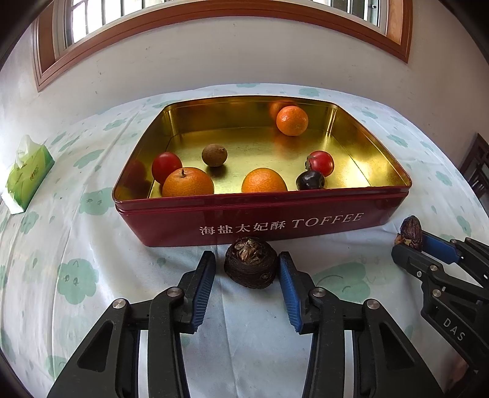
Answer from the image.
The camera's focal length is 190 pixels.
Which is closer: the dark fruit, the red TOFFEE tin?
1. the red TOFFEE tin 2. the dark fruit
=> 1
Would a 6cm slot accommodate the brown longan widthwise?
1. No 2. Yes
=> 2
